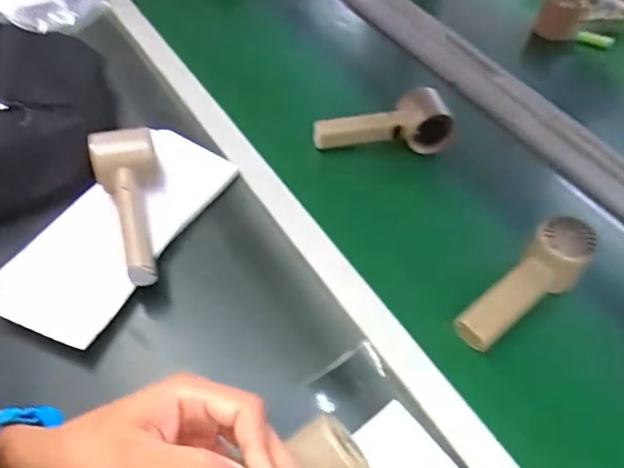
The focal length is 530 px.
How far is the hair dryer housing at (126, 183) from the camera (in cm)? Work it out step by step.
Edges: (107, 131), (152, 284)
True span ≈ 15.3 cm
Span in pixels = √((152 - 107)² + (284 - 131)²) = 159 px
Depth = focal length × true span / span in pixels = 530 × 15.3 / 159 = 51.0 cm
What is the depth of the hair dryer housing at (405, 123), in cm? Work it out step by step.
Edges: (316, 148), (445, 104)
True span ≈ 16.1 cm
Span in pixels = √((445 - 316)² + (148 - 104)²) = 136 px
Depth = focal length × true span / span in pixels = 530 × 16.1 / 136 = 62.7 cm
